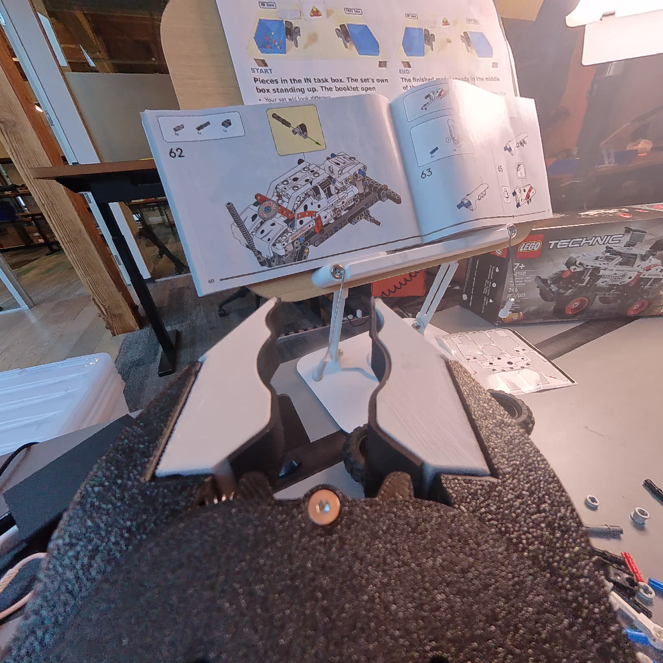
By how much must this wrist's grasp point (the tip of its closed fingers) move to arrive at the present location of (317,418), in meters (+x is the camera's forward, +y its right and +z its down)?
(0.154, -0.015, 0.110)

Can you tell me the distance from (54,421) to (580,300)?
1.142 m

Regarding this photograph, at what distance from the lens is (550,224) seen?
0.369 metres

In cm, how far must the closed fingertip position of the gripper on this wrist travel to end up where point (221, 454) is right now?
10.1

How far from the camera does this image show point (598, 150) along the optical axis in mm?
467

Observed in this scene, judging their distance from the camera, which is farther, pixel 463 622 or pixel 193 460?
pixel 193 460

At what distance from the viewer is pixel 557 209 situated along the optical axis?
0.528m

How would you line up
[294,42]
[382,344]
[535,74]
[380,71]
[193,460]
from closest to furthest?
[193,460], [382,344], [294,42], [380,71], [535,74]

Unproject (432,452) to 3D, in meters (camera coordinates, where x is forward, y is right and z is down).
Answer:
(0.066, 0.024, 0.029)

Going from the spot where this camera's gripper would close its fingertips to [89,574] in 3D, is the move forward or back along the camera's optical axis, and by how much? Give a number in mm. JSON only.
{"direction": "back", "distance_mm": 106}

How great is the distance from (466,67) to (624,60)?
30.9cm

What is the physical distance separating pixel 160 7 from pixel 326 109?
415.5cm

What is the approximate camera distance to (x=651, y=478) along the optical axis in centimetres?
21.8

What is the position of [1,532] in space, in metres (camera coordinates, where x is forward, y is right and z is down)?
(0.221, -0.262, 0.159)

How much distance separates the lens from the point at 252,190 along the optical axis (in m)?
0.207

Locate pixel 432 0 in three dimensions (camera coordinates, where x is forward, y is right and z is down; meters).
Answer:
(0.262, 0.095, -0.312)

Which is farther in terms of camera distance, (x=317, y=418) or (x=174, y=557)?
(x=317, y=418)

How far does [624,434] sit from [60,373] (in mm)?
1303

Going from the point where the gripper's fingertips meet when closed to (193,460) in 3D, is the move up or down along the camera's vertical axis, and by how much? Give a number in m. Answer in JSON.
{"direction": "down", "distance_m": 0.044}

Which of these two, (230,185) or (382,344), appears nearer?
(382,344)

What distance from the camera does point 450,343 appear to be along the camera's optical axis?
0.392m

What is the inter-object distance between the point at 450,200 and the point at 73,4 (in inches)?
167.49

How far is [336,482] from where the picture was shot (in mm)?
241

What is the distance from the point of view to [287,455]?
10.57 inches

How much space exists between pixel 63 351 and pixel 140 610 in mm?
2662

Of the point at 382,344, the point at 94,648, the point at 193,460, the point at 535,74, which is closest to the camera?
the point at 94,648

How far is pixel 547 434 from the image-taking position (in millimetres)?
260
